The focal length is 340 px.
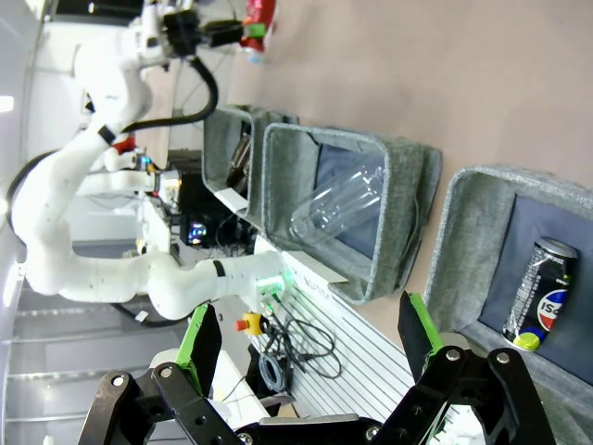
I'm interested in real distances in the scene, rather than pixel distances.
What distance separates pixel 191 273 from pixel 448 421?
71.8 cm

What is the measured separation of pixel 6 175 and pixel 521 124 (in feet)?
16.349

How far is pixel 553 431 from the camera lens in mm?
219

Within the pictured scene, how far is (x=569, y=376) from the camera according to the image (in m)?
0.262

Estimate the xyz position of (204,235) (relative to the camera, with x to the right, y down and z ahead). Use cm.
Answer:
(-71.7, 4.6, 256.0)

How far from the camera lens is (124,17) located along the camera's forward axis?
418.0cm

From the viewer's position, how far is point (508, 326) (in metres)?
0.303

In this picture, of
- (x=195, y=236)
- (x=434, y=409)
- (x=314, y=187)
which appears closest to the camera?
(x=434, y=409)

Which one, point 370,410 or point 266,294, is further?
point 266,294

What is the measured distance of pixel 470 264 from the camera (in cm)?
36.4

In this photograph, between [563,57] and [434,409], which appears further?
[563,57]

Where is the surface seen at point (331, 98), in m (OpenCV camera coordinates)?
(0.064, -0.242, 0.595)

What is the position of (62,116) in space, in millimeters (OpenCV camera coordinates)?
(-3694, -1776, 4222)

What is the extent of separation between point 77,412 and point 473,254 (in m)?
3.404

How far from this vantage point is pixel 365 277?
0.521 metres

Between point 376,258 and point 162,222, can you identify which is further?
point 162,222

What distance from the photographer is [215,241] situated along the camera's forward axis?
2693 millimetres

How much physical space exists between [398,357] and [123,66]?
76.9 cm

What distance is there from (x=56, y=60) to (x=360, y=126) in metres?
5.664

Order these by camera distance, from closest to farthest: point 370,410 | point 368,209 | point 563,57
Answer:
point 563,57 < point 368,209 < point 370,410

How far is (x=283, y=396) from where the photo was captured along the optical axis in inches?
40.81

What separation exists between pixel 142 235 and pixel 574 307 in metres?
2.633

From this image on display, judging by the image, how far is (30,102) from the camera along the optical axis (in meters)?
3.824
